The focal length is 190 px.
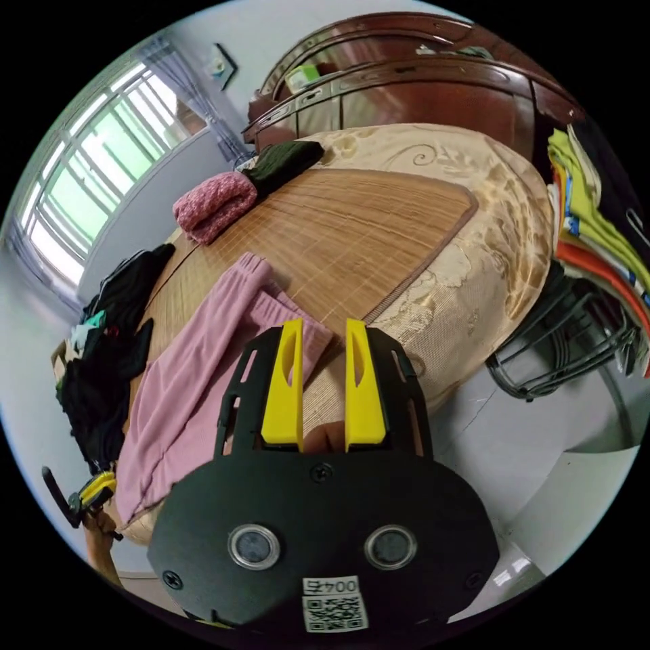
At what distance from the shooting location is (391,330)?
353 millimetres
